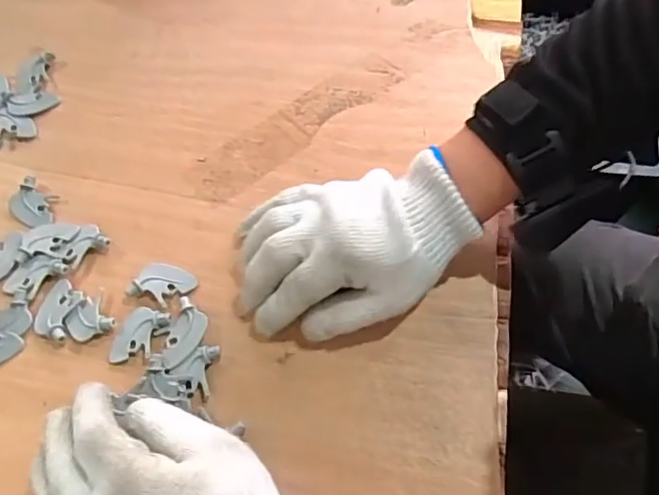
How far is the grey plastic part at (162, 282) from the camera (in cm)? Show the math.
Opposite edges: (139, 271), (192, 291)
Physical size: about 4.2 cm
Size in the image = sqrt((192 - 139)^2 + (291 - 271)^2) = 57 px
Focal length: about 560 px
Depth = focal length * physical size / size in the image = 560 * 4.2 / 57 = 41.3 cm
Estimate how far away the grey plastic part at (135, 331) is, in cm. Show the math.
Opposite edges: (148, 307), (114, 364)
Physical size: about 4.7 cm
Size in the image = sqrt((148 - 114)^2 + (364 - 307)^2) = 66 px
Depth = focal length * physical size / size in the image = 560 * 4.7 / 66 = 39.9 cm
